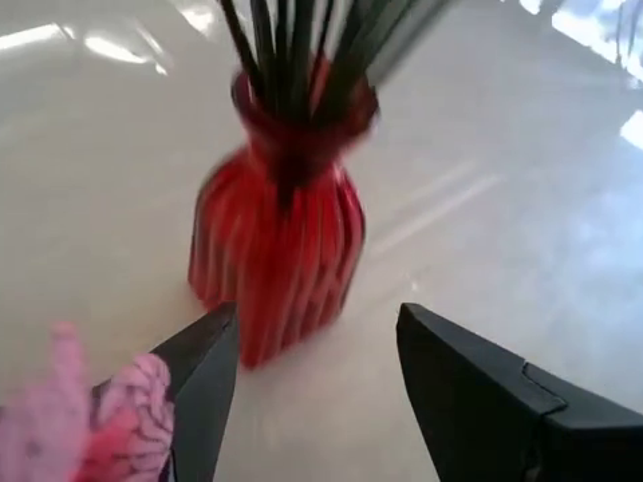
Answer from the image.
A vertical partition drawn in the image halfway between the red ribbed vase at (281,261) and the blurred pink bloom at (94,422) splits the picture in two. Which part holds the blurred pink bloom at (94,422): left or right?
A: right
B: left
B: left
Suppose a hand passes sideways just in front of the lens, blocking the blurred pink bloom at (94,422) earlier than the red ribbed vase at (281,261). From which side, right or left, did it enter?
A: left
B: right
A: left
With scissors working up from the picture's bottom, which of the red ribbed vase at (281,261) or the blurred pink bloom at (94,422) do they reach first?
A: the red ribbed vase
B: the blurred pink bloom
B: the blurred pink bloom
